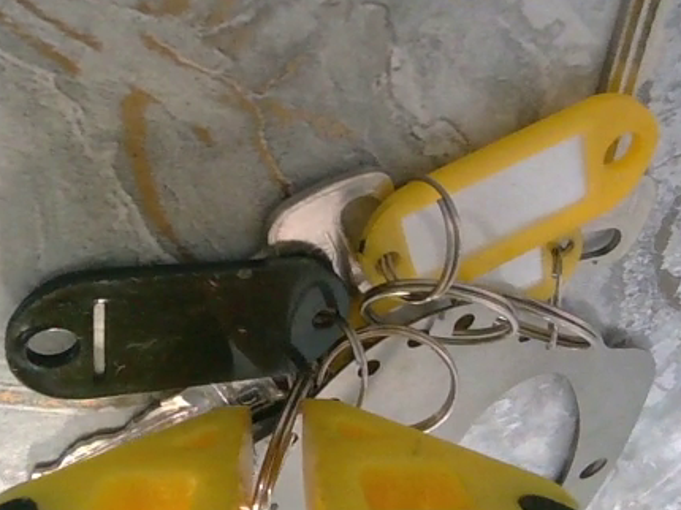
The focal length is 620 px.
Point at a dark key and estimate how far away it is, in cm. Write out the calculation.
Position in the image: (176, 323)
Endpoints: (5, 346), (347, 312)
Size in the image = sqrt((347 - 5)^2 + (346 - 312)^2) = 344 px
Actual size: about 4.9 cm
Distance from the camera = focal length * actual size / size in the image = 620 * 4.9 / 344 = 8.8 cm
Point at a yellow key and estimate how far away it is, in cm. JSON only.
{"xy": [509, 190], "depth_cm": 9.5}
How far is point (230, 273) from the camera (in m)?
0.086
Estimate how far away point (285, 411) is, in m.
0.102
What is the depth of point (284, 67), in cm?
7.4
